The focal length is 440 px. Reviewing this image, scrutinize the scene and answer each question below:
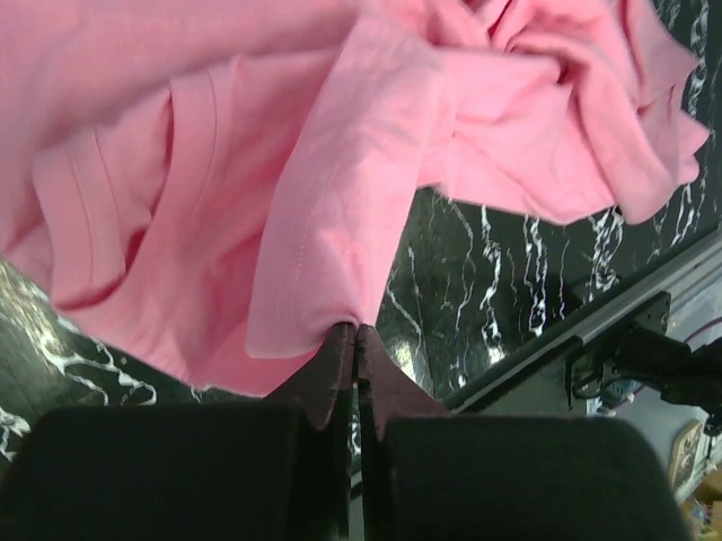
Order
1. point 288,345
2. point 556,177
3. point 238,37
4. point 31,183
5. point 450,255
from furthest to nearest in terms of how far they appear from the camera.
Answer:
point 556,177 → point 450,255 → point 238,37 → point 31,183 → point 288,345

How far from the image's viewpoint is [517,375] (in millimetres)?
448

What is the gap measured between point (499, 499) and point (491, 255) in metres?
0.360

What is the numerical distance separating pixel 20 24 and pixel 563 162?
37.2cm

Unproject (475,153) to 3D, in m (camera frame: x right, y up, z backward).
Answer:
(0.079, 0.084, -0.306)

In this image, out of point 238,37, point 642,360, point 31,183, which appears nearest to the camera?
point 31,183

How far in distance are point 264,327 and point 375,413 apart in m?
0.090

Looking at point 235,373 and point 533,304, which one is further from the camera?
point 533,304

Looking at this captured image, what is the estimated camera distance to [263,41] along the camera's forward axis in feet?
0.751

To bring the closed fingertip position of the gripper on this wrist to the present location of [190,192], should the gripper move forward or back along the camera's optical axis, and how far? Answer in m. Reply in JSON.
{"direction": "forward", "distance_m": 0.065}

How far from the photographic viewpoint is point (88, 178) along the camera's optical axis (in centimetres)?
18.3

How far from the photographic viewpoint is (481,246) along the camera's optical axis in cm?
36.4

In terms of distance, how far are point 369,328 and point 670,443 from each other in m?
0.814

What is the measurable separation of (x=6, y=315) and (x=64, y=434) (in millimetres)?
230

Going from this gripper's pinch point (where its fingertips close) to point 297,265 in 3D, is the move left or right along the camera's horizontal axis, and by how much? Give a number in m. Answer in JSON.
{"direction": "left", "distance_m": 0.021}

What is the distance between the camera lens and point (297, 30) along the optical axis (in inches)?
9.28

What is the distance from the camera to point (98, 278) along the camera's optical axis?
0.194 meters

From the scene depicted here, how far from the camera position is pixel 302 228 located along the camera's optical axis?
15.8cm

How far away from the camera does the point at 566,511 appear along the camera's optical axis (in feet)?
0.096

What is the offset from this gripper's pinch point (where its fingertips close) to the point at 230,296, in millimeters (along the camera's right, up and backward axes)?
(-70, 7, -90)

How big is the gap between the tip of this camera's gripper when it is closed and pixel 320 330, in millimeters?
13

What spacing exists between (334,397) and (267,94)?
183 millimetres

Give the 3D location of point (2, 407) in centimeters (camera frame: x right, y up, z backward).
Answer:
(-18.0, -6.7, -21.8)

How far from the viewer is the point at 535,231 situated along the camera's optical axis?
395 millimetres

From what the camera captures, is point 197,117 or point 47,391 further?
point 47,391

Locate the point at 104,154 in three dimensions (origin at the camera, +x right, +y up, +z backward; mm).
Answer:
(-110, 51, -186)

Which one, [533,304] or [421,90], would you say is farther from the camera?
[533,304]
